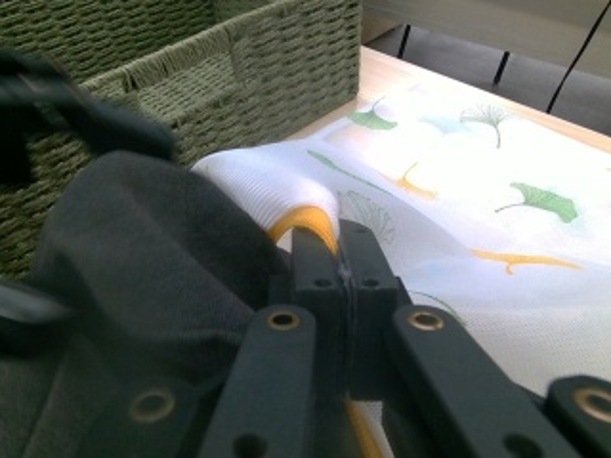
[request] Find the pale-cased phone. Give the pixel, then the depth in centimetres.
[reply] not in the image
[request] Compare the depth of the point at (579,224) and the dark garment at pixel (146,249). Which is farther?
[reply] the point at (579,224)
